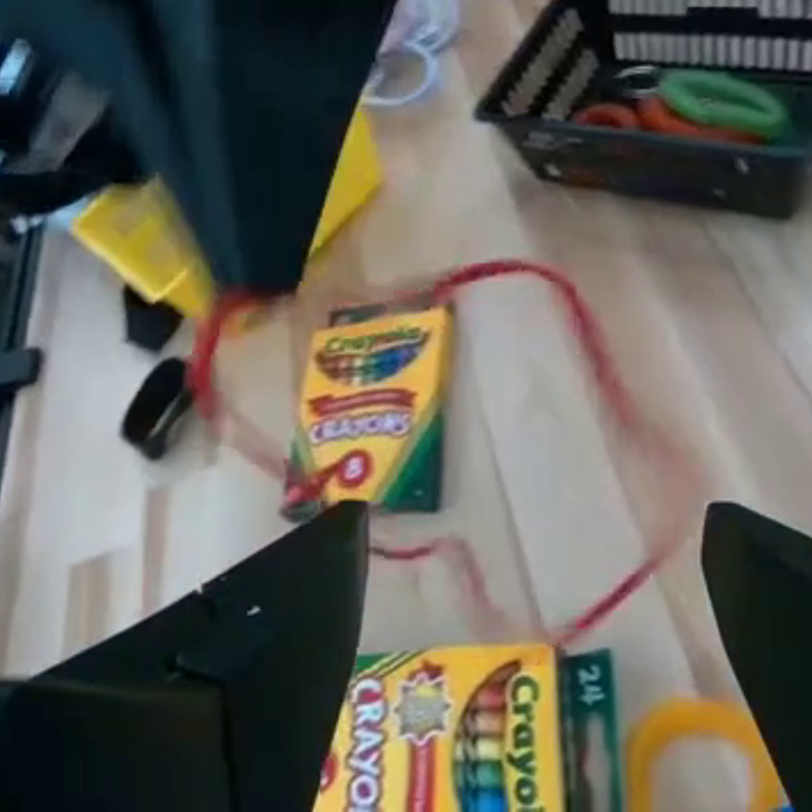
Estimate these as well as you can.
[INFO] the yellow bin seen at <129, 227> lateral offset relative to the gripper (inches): left 8.1
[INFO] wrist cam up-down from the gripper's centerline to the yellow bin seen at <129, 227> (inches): up 0.1
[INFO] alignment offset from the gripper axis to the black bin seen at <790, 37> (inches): right 5.6 / up 3.8
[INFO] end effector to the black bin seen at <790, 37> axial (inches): 11.4
